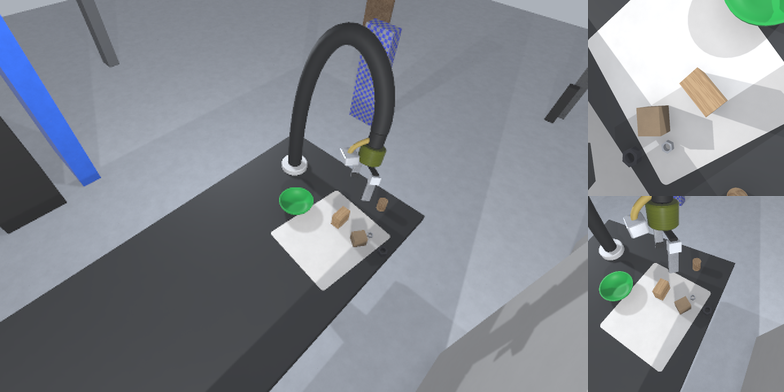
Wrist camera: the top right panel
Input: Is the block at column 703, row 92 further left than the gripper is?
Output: No
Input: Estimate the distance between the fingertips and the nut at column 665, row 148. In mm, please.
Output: 162 millimetres
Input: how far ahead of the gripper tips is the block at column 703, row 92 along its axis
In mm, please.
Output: 101 millimetres
